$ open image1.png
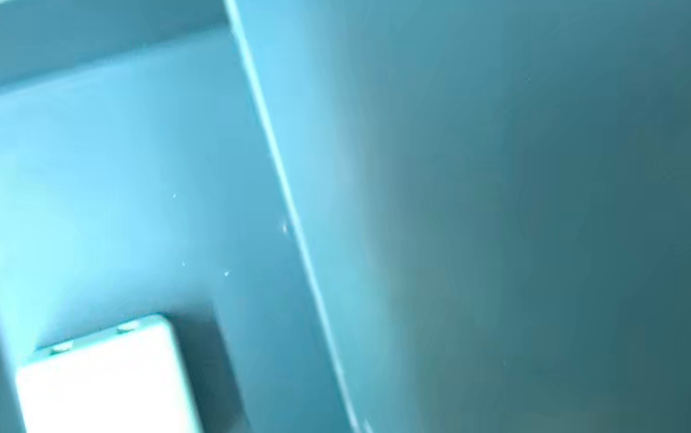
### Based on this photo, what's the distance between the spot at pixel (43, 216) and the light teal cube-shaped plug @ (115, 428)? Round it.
Around 0.06 m.

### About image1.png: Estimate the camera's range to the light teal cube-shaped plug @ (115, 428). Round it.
The depth is 0.13 m.

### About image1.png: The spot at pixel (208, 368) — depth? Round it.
About 0.17 m from the camera.

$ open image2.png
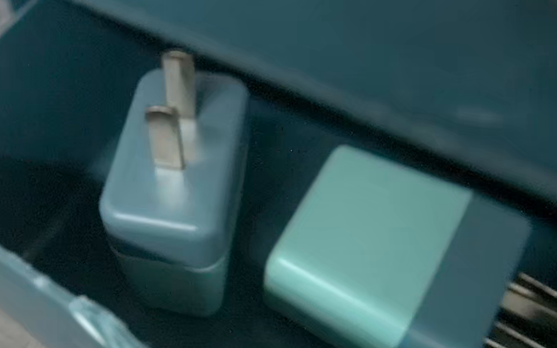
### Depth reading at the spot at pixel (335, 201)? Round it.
It's about 0.13 m away.

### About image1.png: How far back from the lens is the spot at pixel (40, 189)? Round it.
0.15 m, roughly.

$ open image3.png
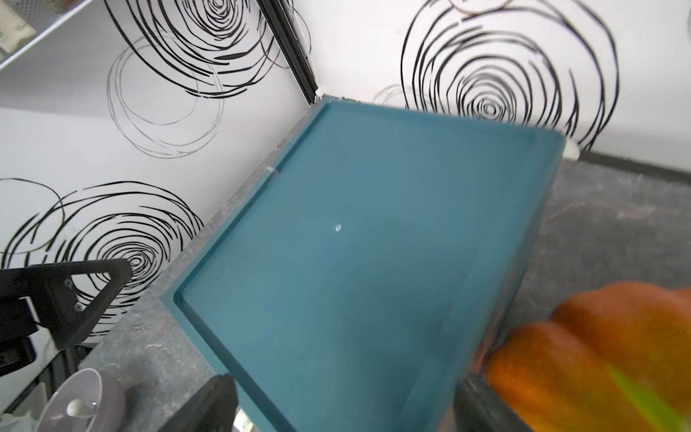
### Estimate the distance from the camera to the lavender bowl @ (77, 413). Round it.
That's 0.39 m.

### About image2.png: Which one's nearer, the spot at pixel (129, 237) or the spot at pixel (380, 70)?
Should be the spot at pixel (380, 70).

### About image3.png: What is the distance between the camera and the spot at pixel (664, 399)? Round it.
Somewhere near 0.15 m.

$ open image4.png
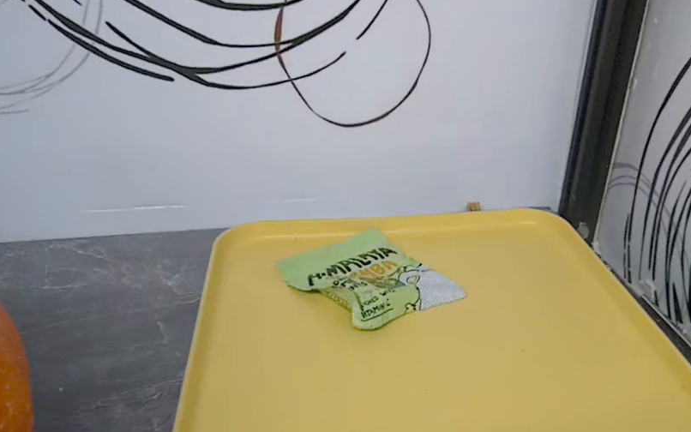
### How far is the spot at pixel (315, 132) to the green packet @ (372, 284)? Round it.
Around 0.17 m, point to point.

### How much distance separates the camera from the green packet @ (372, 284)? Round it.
It's about 0.37 m away.

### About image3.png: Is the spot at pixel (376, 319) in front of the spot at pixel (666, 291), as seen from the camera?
yep

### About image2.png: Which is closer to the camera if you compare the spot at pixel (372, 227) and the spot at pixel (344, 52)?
The spot at pixel (344, 52) is the nearer one.

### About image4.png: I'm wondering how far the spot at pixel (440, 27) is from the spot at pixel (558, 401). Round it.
I get 0.31 m.

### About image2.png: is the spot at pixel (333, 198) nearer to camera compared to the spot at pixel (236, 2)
nope

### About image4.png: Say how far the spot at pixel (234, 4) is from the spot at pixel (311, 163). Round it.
About 0.12 m apart.

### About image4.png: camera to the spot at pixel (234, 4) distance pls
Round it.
Depth: 0.47 m.

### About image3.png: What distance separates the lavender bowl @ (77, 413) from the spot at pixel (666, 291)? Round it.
That's roughly 0.67 m.

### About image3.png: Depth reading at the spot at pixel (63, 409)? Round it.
The spot at pixel (63, 409) sits about 0.40 m away.

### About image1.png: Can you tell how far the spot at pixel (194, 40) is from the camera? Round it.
About 0.17 m.

